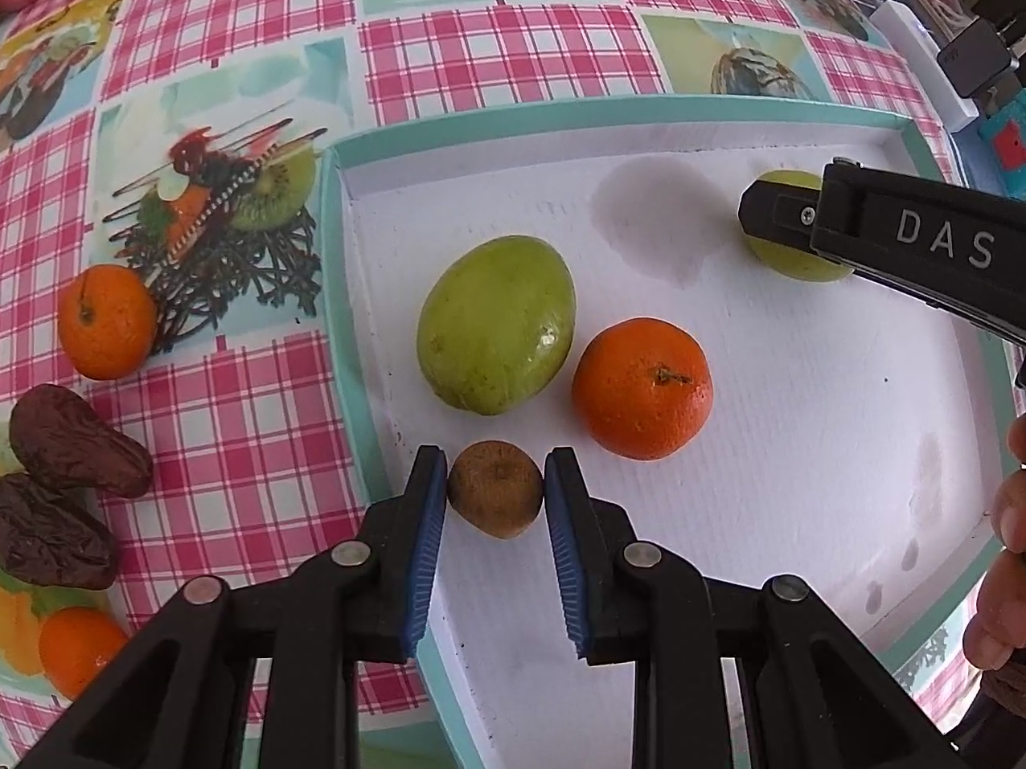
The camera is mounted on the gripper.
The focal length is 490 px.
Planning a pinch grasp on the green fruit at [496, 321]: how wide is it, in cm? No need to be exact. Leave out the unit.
4

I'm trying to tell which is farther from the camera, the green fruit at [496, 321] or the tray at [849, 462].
tray

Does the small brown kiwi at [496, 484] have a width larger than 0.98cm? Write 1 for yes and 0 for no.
1

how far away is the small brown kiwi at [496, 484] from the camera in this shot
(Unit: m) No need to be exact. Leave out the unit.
0.11

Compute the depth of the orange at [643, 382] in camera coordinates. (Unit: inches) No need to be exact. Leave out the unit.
5

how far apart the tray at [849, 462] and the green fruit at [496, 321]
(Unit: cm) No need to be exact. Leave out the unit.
16

